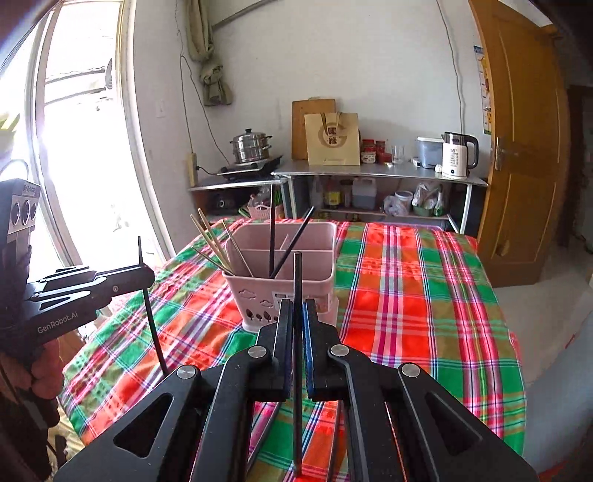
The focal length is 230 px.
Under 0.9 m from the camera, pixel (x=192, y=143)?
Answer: no
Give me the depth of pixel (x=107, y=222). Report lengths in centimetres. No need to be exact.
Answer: approximately 295 cm
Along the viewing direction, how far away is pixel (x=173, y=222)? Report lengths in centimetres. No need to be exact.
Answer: approximately 138 cm
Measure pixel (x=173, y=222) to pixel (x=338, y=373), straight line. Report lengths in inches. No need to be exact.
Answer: approximately 62 in
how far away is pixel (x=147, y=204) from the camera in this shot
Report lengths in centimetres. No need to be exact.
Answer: approximately 123 cm
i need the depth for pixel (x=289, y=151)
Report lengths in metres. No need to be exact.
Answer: approximately 1.59 m
